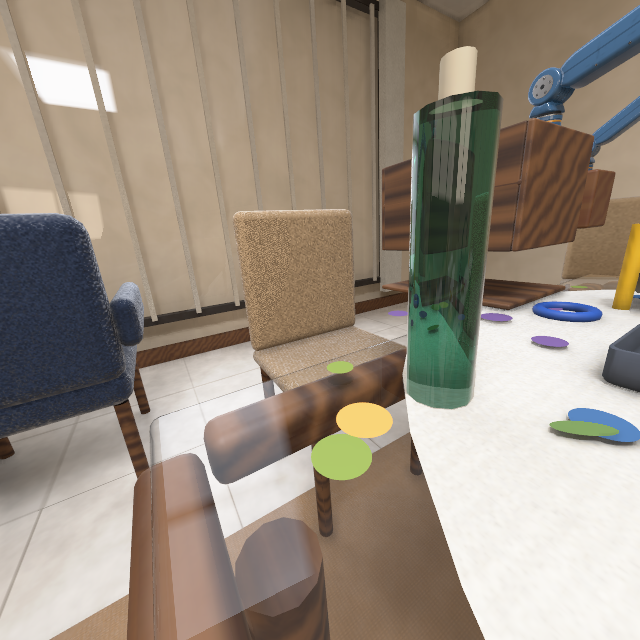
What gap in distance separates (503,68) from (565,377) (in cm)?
413.2

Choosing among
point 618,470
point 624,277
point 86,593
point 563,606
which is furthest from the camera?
point 86,593

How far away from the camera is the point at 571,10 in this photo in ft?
7.913

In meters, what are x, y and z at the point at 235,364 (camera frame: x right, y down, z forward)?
(-0.637, 0.336, 2.094)

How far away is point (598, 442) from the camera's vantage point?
0.598 feet

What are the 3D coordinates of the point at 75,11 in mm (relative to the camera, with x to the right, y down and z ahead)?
(-1359, -1714, 1543)

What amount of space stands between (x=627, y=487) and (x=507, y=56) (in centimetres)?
427.4

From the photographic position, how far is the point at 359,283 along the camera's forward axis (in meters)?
3.046

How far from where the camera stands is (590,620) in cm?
10.2

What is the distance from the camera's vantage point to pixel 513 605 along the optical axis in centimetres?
10.8

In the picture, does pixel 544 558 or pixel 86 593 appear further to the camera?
pixel 86 593

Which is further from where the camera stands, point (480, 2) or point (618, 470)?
point (480, 2)

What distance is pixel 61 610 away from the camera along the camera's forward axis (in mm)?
722

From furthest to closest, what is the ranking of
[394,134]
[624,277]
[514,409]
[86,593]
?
1. [394,134]
2. [86,593]
3. [624,277]
4. [514,409]

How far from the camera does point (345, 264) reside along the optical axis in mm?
1140

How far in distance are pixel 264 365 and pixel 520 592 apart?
0.884 meters

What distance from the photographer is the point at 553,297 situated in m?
0.526

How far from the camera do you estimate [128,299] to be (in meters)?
0.959

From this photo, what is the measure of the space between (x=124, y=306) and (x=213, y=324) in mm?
1557

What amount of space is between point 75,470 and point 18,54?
7.029 feet

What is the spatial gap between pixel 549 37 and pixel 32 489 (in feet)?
15.917

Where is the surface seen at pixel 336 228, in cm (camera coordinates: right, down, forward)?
(6.4, -35.6, 108.2)

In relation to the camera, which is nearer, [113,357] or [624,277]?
[624,277]
